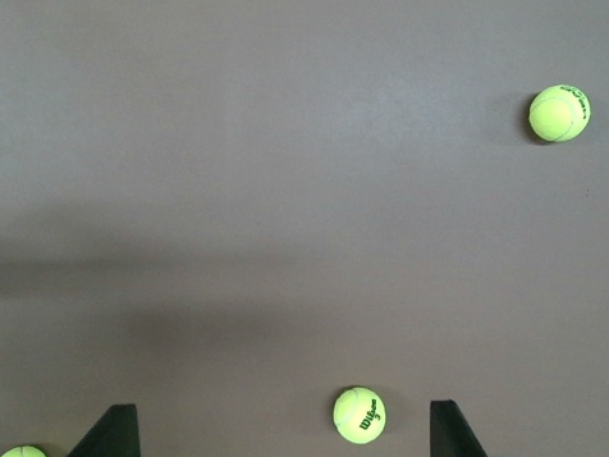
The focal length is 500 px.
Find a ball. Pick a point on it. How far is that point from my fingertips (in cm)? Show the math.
Where the fingertips would meet: at (285, 409), depth ≈ 16.4 cm
Ball: at (561, 108), depth ≈ 57.2 cm
Forward = object depth − fingertip depth = 57.2 − 16.4 = 40.8 cm
Right of the fingertips ≈ 29.3 cm
Down from the fingertips ≈ -20.0 cm
Straight-line distance = √(forward² + right² + down²) = √(40.8² + 29.3² + (-20.0)²) = 54.1 cm
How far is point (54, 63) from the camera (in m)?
0.622
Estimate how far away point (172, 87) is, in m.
0.624
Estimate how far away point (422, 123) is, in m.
0.626
